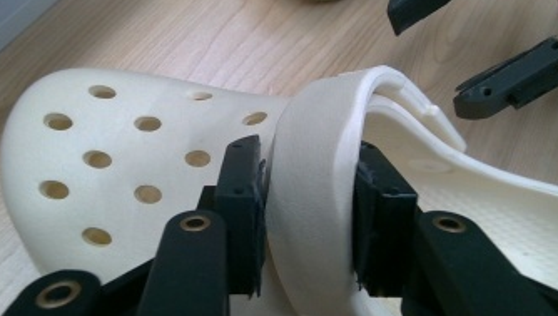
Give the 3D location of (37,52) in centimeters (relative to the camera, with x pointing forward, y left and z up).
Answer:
(18.7, 12.9, 5.6)

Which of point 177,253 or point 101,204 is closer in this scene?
point 177,253

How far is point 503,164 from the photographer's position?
0.821 ft

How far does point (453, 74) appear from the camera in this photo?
0.861ft

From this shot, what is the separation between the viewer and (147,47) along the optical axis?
0.673 feet

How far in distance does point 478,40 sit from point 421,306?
266 millimetres

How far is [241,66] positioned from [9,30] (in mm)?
124

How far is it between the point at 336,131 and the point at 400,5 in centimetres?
11.8

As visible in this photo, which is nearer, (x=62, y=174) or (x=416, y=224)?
(x=416, y=224)

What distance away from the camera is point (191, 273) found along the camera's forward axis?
6.0 cm

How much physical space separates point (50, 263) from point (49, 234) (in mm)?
10

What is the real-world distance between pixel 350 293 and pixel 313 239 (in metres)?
0.02

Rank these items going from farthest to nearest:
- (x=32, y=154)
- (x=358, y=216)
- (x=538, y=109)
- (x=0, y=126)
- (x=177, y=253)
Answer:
(x=538, y=109) → (x=0, y=126) → (x=32, y=154) → (x=358, y=216) → (x=177, y=253)

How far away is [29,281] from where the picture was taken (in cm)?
15.7

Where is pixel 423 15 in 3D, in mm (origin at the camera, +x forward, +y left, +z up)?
(187, -73, 72)

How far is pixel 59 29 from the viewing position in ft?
0.64

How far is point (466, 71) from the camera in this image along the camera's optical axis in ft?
0.88

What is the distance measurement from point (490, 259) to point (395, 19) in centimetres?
14.8

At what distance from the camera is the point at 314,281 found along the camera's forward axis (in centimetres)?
9.2

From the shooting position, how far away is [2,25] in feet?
0.58

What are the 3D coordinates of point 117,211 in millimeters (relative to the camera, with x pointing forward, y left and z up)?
(135, 61, -20)

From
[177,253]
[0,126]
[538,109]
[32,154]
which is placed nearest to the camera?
[177,253]

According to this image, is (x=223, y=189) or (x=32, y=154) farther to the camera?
(x=32, y=154)
